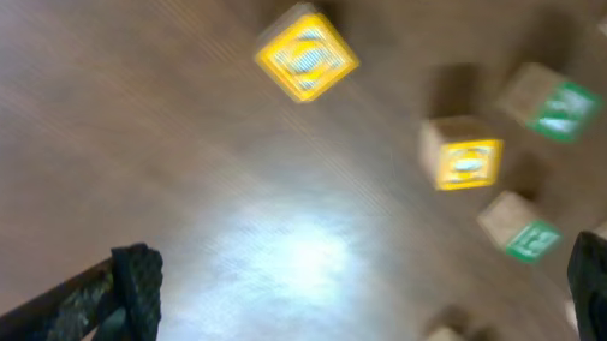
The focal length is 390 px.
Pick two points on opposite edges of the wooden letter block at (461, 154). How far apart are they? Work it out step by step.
Actual size ≈ 4.1 cm
Endpoints: (461, 117), (461, 187)
Size in pixels = 187 − 117 = 70 px
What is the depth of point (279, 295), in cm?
27.8
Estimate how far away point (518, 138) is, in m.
0.250
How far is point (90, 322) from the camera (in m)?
0.070
